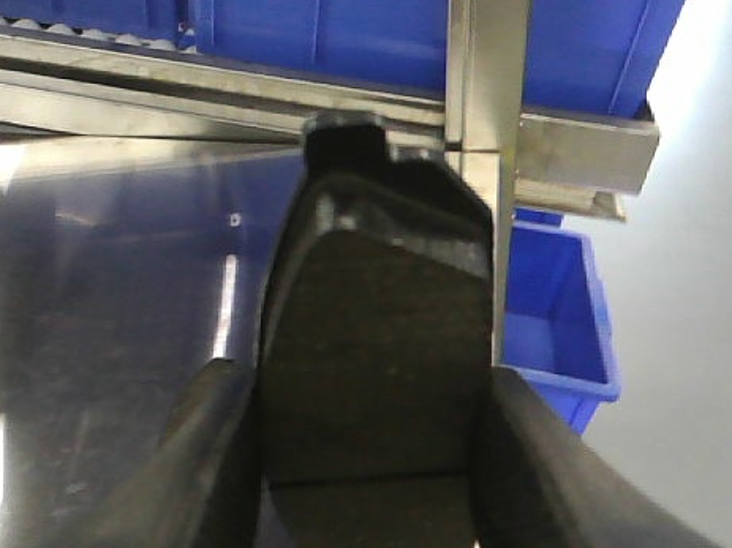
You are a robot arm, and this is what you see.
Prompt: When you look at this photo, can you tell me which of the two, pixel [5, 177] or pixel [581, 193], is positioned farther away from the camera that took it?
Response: pixel [581, 193]

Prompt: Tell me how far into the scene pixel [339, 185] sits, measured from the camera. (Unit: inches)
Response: 4.2

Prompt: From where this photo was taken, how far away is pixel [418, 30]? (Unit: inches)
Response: 28.4

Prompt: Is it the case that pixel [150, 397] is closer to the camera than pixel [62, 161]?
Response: yes

